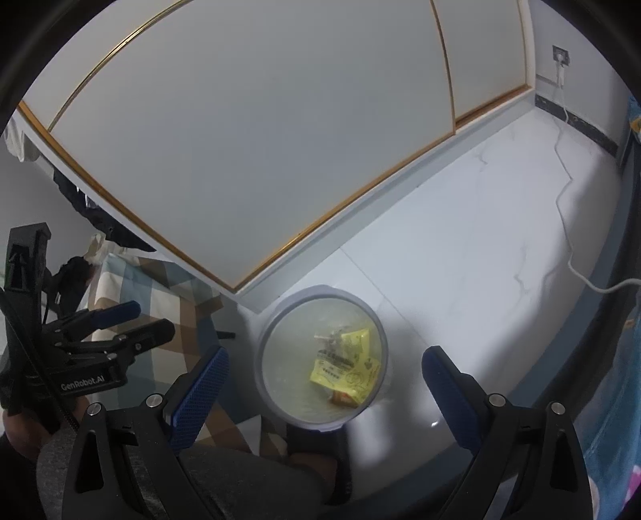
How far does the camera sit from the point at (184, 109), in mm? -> 262 mm
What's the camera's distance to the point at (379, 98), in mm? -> 408 mm
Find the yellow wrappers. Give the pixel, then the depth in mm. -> (347, 370), 440 mm
